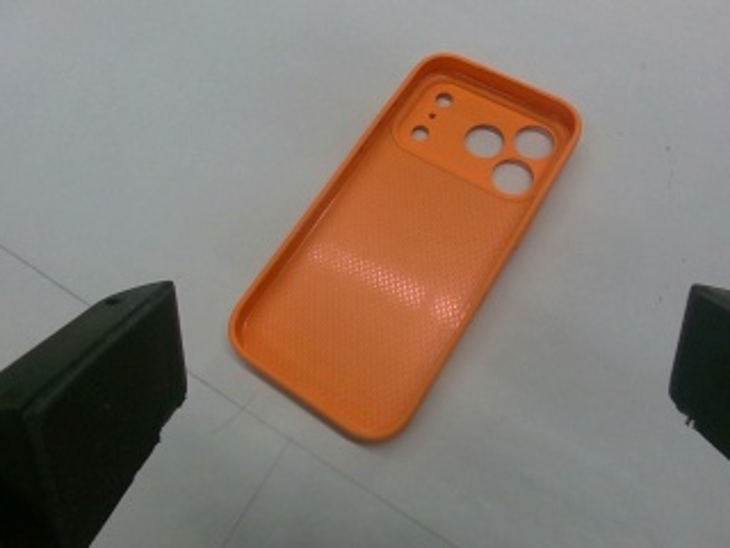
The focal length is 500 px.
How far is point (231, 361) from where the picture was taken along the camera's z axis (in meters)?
0.188

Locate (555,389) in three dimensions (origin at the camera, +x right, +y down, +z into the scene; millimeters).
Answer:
(67, 40, 172)

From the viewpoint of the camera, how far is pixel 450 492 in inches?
6.44

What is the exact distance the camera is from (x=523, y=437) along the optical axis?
167 millimetres

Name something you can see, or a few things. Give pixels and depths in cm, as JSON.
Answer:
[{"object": "orange phone case", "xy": [411, 236], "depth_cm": 19.7}]

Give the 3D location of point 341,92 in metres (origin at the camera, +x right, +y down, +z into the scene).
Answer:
(-0.011, -0.084, 0.230)

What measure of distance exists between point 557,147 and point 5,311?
238mm

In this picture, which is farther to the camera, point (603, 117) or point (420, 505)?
point (603, 117)

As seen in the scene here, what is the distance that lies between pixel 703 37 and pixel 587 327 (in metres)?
0.152

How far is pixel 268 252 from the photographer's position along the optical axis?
0.204m

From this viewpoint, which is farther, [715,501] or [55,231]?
[55,231]

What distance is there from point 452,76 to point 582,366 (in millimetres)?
136

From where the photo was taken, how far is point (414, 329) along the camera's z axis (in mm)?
184

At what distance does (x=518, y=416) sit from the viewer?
17.0 centimetres

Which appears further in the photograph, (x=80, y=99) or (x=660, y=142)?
(x=80, y=99)

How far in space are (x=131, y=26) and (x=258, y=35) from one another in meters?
0.071

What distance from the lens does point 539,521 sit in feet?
0.516

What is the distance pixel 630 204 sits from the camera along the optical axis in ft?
0.635
